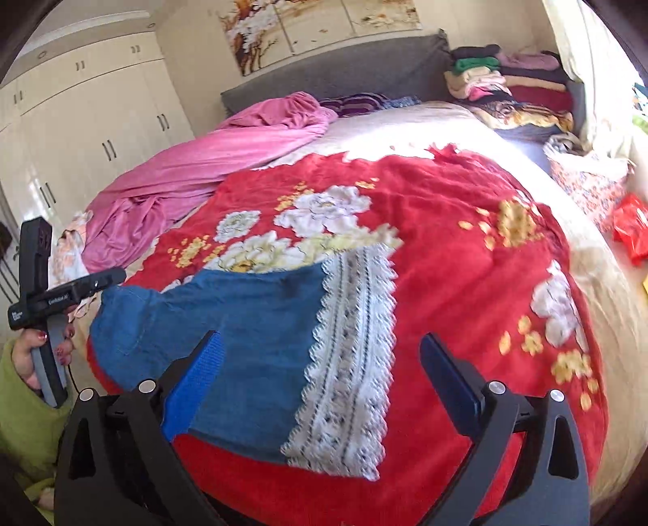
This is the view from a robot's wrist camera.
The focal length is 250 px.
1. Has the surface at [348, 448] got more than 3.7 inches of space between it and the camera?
Yes.
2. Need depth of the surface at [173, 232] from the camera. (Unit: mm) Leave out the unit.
543
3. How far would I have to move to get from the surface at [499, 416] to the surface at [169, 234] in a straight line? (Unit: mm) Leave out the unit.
679
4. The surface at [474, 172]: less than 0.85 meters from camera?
Yes.
